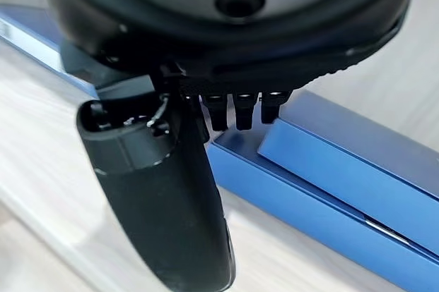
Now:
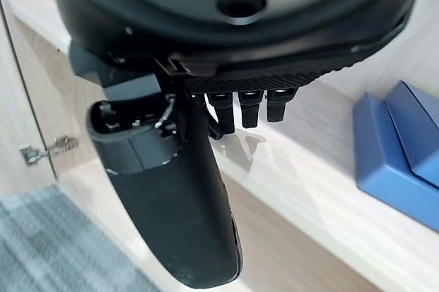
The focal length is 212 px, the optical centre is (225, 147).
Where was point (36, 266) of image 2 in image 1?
out of view
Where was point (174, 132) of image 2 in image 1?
on the gripper
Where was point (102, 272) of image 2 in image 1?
out of view
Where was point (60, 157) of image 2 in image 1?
out of view
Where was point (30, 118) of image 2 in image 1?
out of view
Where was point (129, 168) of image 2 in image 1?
on the gripper
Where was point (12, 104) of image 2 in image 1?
out of view
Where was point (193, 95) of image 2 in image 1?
on the gripper
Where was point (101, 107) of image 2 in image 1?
on the gripper
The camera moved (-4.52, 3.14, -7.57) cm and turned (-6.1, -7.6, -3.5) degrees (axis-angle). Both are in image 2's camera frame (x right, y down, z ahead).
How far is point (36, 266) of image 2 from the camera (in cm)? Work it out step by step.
In image 1: out of view, so can't triangulate
Depth by eye ~ 43.9 cm
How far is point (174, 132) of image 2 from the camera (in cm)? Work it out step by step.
In image 1: it moves with the camera, so can't triangulate
Depth by eye ~ 6.2 cm
